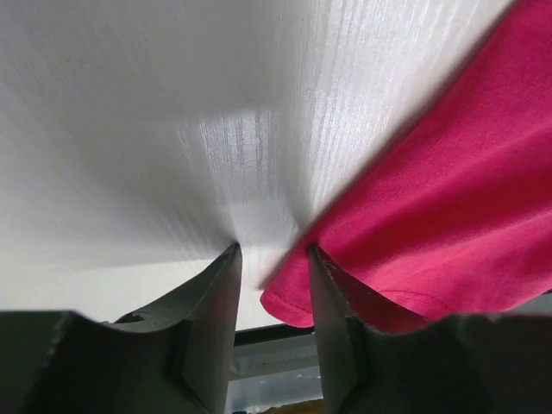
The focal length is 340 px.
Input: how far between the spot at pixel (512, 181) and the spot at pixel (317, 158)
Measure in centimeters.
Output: about 6.8 centimeters
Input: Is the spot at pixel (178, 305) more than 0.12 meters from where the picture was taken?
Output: no
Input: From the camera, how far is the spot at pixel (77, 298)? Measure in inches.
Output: about 6.0 inches
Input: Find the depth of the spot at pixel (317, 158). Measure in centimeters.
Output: about 10.2 centimeters
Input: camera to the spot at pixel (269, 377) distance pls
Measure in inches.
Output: about 14.8 inches
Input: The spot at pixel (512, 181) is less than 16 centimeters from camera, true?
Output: yes
